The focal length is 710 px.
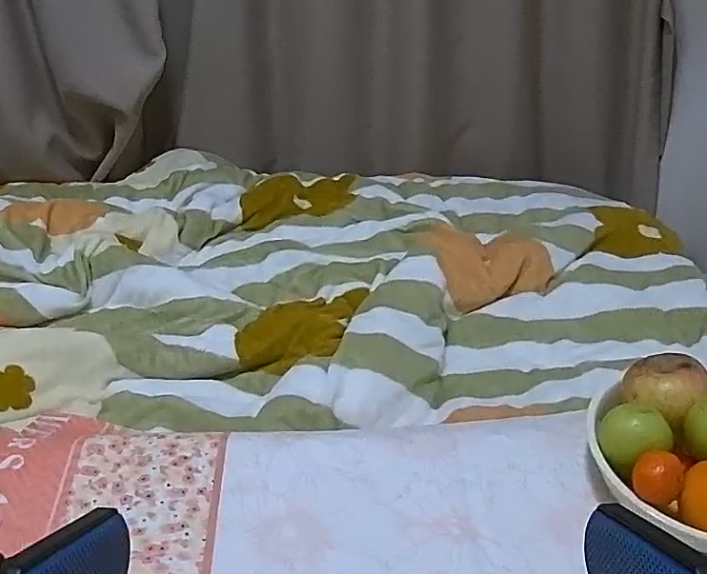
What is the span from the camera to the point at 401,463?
493 millimetres

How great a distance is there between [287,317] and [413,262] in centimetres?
20.9

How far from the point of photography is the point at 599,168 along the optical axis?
65.16 inches

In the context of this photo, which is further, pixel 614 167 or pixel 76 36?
pixel 614 167

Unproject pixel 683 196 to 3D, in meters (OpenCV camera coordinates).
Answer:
(0.712, -0.208, 1.424)

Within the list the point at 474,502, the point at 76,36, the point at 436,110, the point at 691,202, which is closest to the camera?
the point at 474,502

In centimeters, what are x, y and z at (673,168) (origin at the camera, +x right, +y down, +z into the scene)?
(70.3, -27.5, 145.3)

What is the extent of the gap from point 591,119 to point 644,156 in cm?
16.1

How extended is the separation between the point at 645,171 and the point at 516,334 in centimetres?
77.1

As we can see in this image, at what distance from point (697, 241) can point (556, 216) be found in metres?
0.35

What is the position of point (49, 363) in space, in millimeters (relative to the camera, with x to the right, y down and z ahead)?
(-390, 92, 852)

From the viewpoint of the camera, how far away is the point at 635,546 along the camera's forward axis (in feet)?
0.37

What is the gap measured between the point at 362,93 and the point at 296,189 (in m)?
0.32

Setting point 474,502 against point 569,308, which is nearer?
point 474,502

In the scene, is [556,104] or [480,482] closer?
[480,482]

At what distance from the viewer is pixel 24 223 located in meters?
1.12

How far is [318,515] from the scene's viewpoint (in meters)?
0.45

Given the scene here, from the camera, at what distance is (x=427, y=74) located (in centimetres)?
151.6

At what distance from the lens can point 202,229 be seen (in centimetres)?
123.2

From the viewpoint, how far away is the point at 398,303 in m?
0.96

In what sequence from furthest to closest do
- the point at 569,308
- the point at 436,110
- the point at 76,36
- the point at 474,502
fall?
the point at 436,110, the point at 76,36, the point at 569,308, the point at 474,502

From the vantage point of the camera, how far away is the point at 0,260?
104.0 centimetres

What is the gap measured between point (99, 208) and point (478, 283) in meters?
0.69
